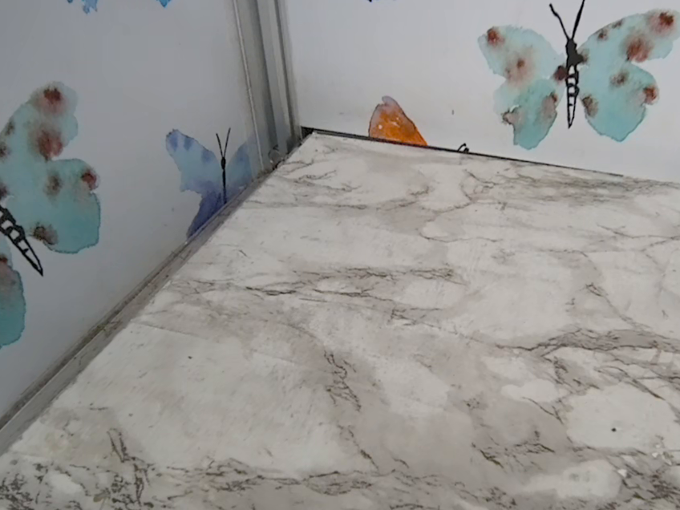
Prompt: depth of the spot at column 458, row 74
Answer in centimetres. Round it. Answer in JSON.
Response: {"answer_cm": 47}

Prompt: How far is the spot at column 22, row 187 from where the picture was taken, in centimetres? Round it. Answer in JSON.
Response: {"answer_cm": 34}

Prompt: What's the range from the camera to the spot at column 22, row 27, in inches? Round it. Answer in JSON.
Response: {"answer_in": 13}

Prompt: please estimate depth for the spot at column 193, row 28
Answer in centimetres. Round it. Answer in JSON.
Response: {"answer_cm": 44}

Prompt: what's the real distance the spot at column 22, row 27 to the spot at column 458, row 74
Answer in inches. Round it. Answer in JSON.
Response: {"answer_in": 12}

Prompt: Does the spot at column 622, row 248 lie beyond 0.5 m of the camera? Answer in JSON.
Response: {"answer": false}

